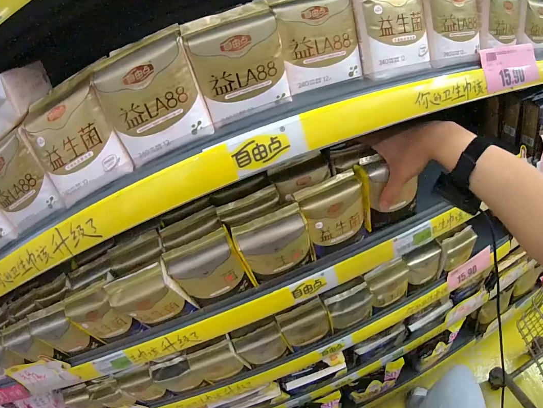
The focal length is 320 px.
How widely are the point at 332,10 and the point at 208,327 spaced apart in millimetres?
453

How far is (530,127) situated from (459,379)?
0.571m

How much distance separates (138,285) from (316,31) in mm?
357

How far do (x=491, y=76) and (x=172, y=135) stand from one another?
41.0cm

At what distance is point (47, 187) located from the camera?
0.278 metres

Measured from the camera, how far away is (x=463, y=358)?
989 millimetres

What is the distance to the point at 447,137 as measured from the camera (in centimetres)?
33.2

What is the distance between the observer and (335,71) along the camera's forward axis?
0.321 m

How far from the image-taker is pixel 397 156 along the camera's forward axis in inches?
15.52

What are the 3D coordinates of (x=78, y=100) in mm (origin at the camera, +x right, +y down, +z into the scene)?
(-185, -99, 245)

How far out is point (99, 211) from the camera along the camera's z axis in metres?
0.292

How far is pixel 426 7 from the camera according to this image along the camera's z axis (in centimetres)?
29.0

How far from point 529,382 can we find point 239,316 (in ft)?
3.640

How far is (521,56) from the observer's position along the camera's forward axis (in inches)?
12.66

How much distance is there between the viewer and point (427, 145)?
1.160 ft

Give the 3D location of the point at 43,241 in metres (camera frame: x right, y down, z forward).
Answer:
(-0.257, 0.036, 0.282)

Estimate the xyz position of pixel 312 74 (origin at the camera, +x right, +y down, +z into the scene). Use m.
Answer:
(0.042, -0.142, 0.322)
